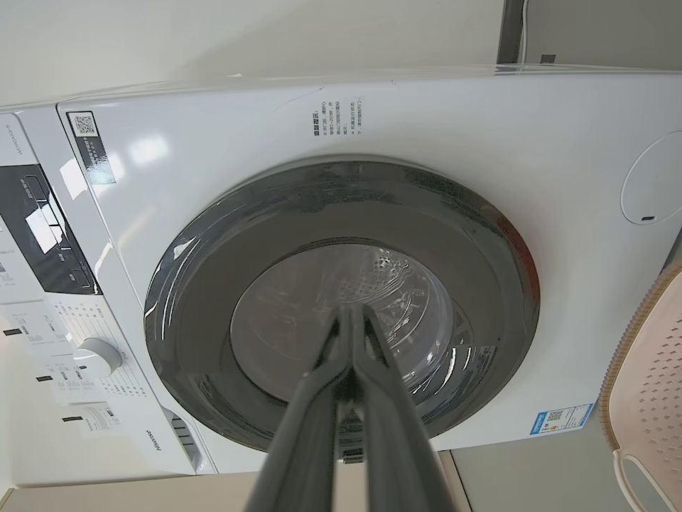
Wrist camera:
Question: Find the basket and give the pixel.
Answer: (653, 370)

